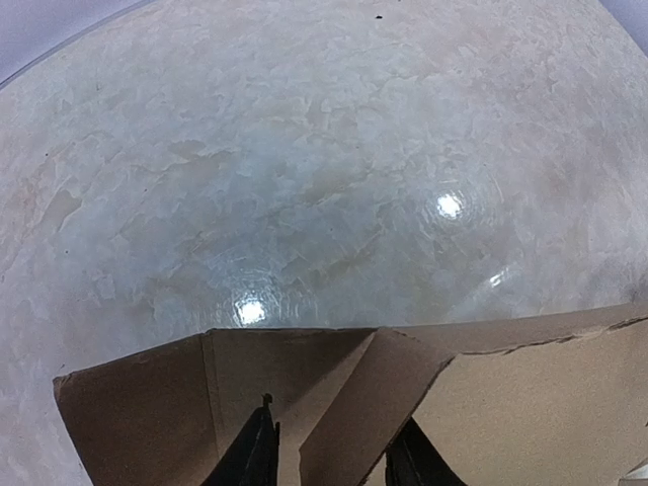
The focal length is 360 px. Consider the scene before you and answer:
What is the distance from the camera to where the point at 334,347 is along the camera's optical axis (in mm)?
206

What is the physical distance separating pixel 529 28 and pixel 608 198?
8.38 inches

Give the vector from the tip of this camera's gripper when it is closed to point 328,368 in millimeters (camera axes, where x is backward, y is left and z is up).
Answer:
(-105, -1, -21)

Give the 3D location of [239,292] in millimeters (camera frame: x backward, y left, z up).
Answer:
(-218, 54, -30)

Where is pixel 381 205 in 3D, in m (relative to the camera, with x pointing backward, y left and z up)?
(-0.240, -0.038, 0.026)

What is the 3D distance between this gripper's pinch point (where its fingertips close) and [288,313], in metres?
0.12

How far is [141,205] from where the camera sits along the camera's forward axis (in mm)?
227

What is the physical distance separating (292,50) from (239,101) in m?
0.07

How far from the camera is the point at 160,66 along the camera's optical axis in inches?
10.18

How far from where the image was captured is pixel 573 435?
6.46 inches

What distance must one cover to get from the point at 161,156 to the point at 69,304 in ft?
0.41

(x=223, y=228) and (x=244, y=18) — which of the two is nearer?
(x=223, y=228)

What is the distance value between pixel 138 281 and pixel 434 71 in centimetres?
28.7

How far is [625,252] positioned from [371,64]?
287 mm

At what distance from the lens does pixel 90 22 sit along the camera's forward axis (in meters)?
0.28

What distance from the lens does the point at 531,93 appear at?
283 millimetres

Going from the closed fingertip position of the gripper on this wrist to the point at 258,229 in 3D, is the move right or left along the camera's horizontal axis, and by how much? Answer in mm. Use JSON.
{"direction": "left", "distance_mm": 44}

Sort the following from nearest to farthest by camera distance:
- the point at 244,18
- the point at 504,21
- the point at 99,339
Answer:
1. the point at 99,339
2. the point at 244,18
3. the point at 504,21

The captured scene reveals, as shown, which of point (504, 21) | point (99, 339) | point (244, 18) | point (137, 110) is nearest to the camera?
point (99, 339)

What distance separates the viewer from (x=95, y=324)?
20.4 cm

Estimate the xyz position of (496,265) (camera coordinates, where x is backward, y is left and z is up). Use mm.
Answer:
(-235, -122, -16)

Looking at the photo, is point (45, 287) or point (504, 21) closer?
point (45, 287)

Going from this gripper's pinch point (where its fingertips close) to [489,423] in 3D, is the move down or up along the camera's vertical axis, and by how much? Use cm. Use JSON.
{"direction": "down", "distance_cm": 4.0}

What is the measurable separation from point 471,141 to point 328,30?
157 millimetres

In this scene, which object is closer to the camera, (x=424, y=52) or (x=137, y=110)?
(x=137, y=110)

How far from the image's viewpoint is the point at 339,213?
0.24m

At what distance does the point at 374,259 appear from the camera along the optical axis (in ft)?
0.75
